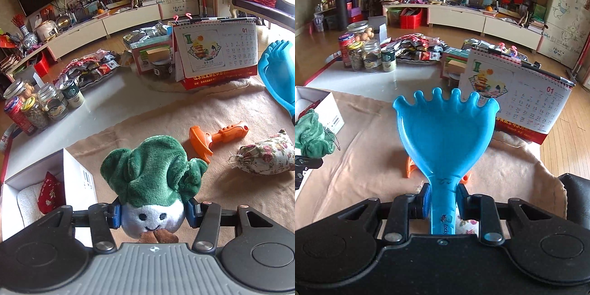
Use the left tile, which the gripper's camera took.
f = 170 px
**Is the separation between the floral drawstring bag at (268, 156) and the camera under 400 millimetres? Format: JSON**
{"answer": true}

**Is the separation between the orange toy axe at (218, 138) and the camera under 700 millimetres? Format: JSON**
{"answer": true}

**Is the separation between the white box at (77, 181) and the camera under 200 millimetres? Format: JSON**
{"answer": false}

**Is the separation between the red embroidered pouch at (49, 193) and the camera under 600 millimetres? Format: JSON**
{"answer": true}

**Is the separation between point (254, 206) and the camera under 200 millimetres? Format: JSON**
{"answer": false}

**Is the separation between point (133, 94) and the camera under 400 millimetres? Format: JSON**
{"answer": false}

